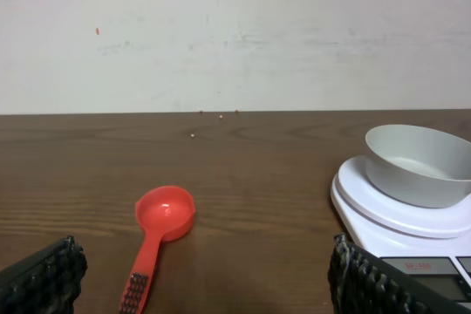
**Question:** Forward distance along the gripper's axis, fingertips to the white scale at column 403, row 224 in mm?
**Answer:** ~151 mm

**Question:** Distance the end effector must still advance to draw level with the empty white bowl at column 421, row 164 in mm?
**Answer:** ~243 mm

**Question:** Where's the red scoop at column 158, row 228 relative to the claw, left or right?
**Answer:** left

**Question:** What's the camera depth reading for the red scoop at column 158, row 228 in mm?
**Answer:** ~308 mm

**Question:** In which direction and by how much should the end effector translate sideways to align with the white scale at column 403, row 224 in mm?
**Answer:** right: 193 mm

